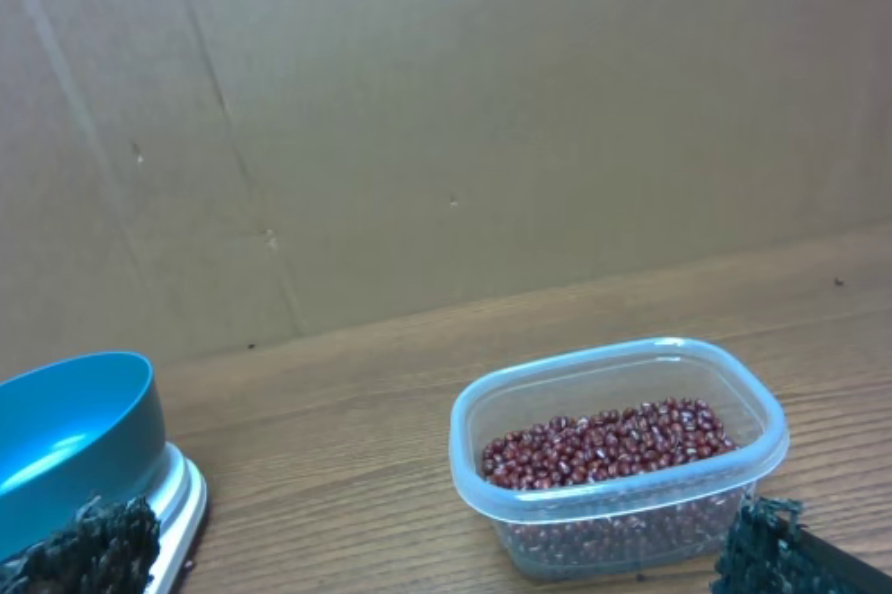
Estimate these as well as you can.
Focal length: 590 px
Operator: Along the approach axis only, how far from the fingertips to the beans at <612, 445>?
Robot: Close to 0.186 metres.
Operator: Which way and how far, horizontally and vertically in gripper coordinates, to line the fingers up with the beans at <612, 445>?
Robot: It's 0.089 metres right and 0.121 metres down.
